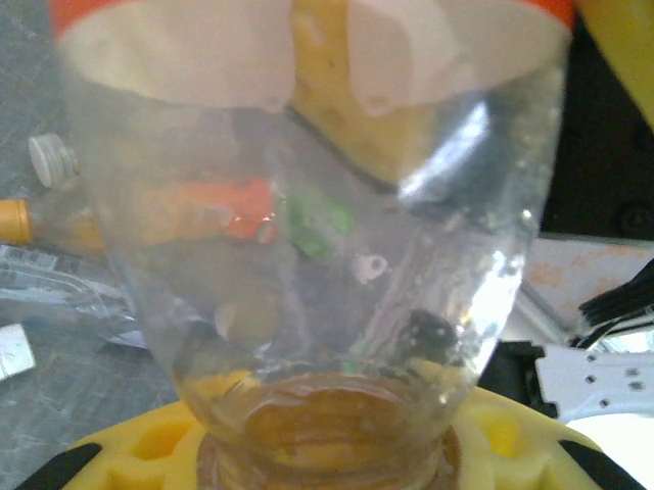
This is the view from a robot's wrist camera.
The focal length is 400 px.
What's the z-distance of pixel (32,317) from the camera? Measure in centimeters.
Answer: 25.9 cm
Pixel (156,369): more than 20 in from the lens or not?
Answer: no
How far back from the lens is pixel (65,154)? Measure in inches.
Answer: 11.9 in
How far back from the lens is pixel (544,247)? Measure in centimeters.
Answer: 60.8 cm
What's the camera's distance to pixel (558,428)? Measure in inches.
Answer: 2.5 in
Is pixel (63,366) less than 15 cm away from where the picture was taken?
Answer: no
